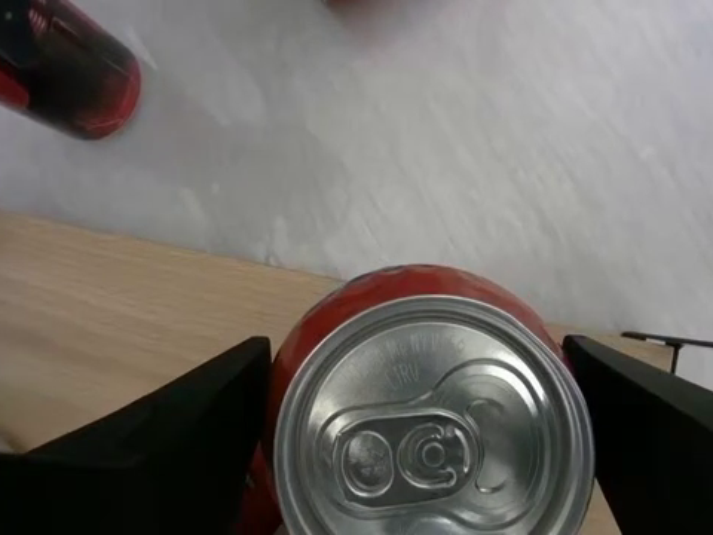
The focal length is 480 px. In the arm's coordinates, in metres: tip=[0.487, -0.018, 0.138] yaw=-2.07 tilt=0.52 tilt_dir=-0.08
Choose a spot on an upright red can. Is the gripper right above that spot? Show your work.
Upright red can: at (428, 401)
Spot straight below the gripper: (409, 356)
Offset right in the image ≈ 0.007 m
Offset up in the image ≈ -0.006 m
Image right, in the arm's axes = (cos(yaw), sin(yaw)) = (cos(-2.07), sin(-2.07)) = (-0.479, -0.878)
Image up, in the arm's axes = (-sin(yaw), cos(yaw)) = (0.878, -0.479)
Move = offset right × image right + offset up × image up = 0.007 × (-0.479, -0.878) + (-0.006) × (0.878, -0.479) = (-0.009, -0.003) m
Goal = tip + move = (0.487, -0.018) + (-0.009, -0.003) = (0.478, -0.021) m
Distance to move = √((-0.009)² + (-0.003)²) = 0.009 m
Lined up (within 0.02 m)? 0.009 < 0.02, so yes
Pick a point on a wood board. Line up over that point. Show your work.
Wood board: at (109, 314)
Spot straight below the gripper: (409, 356)
Offset right in the image ≈ -0.161 m
Offset up in the image ≈ 0.015 m
Image right, in the arm's axes = (cos(yaw), sin(yaw)) = (cos(-2.07), sin(-2.07)) = (-0.479, -0.878)
Image up, in the arm's axes = (-sin(yaw), cos(yaw)) = (0.878, -0.479)
Move = offset right × image right + offset up × image up = -0.161 × (-0.479, -0.878) + 0.015 × (0.878, -0.479) = (0.090, 0.134) m
Goal = tip + move = (0.487, -0.018) + (0.090, 0.134) = (0.577, 0.116) m
Distance to move = √(0.090² + 0.134²) = 0.161 m
Already lined up (within 0.02 m)? 0.161 ≥ 0.02, so no
